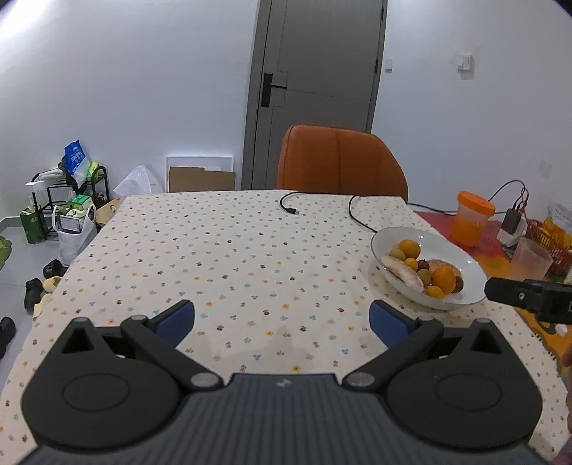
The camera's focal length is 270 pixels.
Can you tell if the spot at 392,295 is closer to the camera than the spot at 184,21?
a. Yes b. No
a

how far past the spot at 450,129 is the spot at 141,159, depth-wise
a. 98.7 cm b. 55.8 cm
b

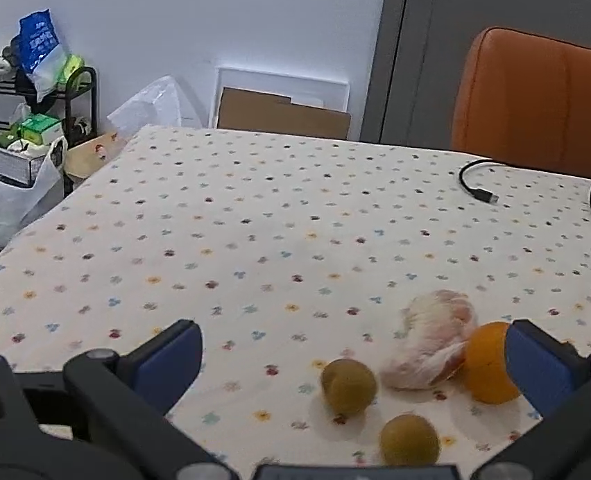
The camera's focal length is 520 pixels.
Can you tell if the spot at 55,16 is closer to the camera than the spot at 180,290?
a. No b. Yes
a

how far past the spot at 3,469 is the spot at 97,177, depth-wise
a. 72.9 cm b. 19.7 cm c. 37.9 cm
c

